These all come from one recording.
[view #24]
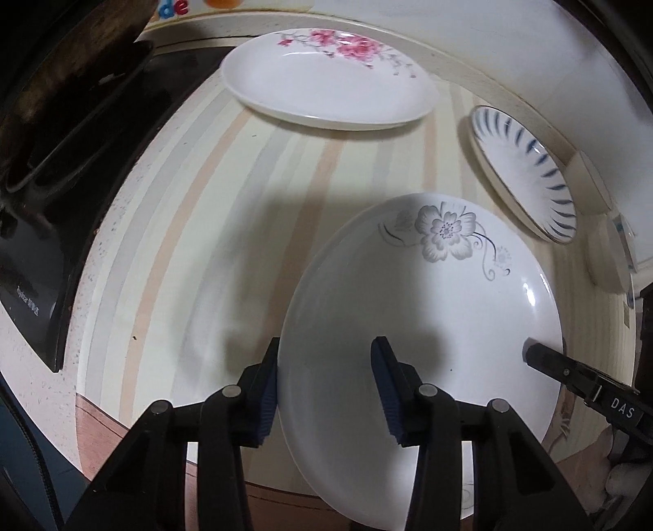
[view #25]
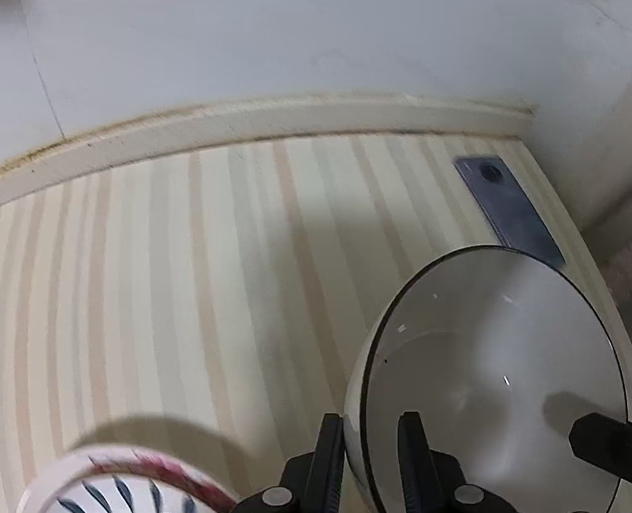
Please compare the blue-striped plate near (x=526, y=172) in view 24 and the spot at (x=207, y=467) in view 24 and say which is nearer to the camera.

The spot at (x=207, y=467) in view 24

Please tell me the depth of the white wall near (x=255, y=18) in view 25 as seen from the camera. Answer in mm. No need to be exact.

268 mm

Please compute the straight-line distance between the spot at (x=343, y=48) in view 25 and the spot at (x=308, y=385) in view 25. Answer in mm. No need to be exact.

296 mm

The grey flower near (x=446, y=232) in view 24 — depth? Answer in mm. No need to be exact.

163 mm

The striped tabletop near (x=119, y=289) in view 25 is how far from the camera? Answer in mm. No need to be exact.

278 mm

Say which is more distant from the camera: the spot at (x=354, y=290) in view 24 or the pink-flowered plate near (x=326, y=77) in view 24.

The pink-flowered plate near (x=326, y=77) in view 24

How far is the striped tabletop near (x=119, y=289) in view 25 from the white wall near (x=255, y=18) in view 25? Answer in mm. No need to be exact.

246 mm

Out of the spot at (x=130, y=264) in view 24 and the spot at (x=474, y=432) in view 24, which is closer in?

The spot at (x=474, y=432) in view 24

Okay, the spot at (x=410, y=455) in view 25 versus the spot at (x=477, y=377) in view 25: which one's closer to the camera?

The spot at (x=410, y=455) in view 25

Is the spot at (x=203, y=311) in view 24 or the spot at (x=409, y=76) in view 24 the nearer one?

The spot at (x=203, y=311) in view 24

